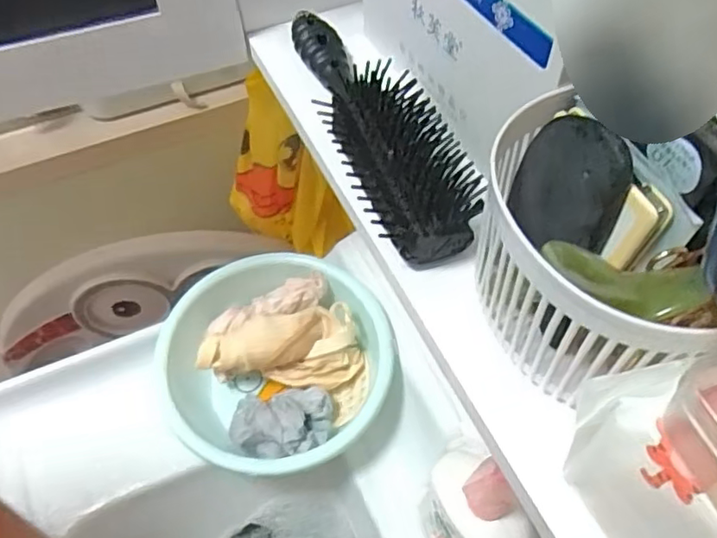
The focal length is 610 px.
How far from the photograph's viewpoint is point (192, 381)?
626 millimetres

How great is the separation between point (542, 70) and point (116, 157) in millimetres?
715

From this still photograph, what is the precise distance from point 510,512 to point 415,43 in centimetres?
34.1

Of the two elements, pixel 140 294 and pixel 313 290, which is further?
pixel 140 294

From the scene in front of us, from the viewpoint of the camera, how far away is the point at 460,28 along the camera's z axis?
1.016 ft

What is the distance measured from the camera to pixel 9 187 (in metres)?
0.812

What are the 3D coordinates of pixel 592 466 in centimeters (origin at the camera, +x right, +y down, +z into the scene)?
(8.1, 6.9, 21.3)

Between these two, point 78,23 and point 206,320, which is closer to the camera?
point 78,23

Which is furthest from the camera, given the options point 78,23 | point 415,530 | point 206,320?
point 206,320

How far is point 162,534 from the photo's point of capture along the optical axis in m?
0.640

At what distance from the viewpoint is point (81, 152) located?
81.8cm

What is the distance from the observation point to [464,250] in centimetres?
30.7

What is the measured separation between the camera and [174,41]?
0.406 metres

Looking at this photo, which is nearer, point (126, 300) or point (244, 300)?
point (244, 300)

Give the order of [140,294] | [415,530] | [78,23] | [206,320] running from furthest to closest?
[140,294] → [206,320] → [415,530] → [78,23]

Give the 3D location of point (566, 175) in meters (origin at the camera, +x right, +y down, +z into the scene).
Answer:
(0.081, -0.036, 0.239)

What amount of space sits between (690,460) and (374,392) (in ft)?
1.365

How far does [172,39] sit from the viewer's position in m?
0.404

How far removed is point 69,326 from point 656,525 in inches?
28.87

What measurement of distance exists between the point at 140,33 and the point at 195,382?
0.359m

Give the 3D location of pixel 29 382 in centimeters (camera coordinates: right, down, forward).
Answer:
(-33.8, 11.6, 61.8)

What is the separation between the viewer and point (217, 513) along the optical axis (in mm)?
649

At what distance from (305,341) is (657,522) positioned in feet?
1.462
